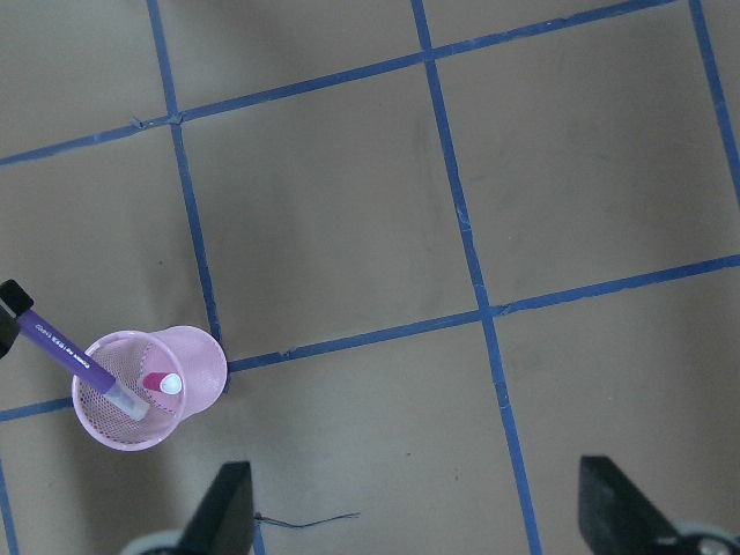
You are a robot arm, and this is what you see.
<question>Please compute the straight-line distance between the surface at column 694, row 306 and the cup at column 190, row 346. Round it. Tell me briefly.</question>
<answer>That's roughly 43 cm.</answer>
<question>What's the distance to the cup at column 190, row 346 from the camera position? Round it. Tell me briefly.</question>
<answer>45 cm or so.</answer>
<question>Depth reading at the surface at column 121, row 522? Round it. Tell me briefly.</question>
<answer>About 51 cm from the camera.</answer>
<question>the camera and the surface at column 116, row 368 more than 60 cm apart?</question>
<answer>No.</answer>
